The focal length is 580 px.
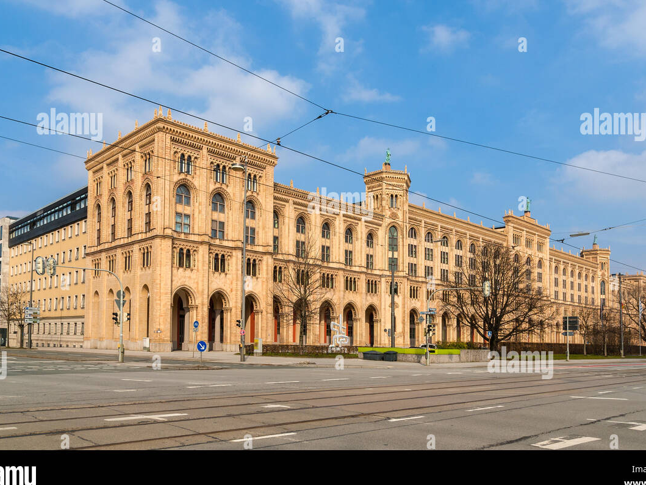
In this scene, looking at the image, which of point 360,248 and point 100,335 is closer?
point 100,335

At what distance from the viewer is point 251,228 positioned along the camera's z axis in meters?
65.1

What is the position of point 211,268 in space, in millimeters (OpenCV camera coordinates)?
(-11421, 2663, 60020)

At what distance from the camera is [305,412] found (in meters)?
12.1

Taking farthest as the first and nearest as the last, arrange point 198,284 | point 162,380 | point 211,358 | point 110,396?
point 198,284 → point 211,358 → point 162,380 → point 110,396

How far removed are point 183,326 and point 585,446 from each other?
5519cm

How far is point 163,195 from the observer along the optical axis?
5692 centimetres

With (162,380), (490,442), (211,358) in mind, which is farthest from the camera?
(211,358)

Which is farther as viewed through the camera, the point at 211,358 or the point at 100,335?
the point at 100,335

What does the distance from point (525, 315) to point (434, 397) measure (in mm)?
39661

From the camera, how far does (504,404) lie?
47.2 ft

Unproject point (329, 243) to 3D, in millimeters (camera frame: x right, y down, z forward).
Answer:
(814, 114, 76023)

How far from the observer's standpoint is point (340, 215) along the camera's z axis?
76.5m

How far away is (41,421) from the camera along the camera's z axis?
406 inches

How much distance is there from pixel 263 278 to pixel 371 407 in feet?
171

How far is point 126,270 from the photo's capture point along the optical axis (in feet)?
202

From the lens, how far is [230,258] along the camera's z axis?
6183 centimetres

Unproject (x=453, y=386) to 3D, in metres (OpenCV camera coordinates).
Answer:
(4.51, 4.97, 19.91)

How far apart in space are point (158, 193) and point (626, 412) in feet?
165

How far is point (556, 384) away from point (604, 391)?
273cm

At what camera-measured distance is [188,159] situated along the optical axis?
194 ft

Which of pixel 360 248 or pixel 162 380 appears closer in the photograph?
pixel 162 380

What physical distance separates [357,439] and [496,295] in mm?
46933
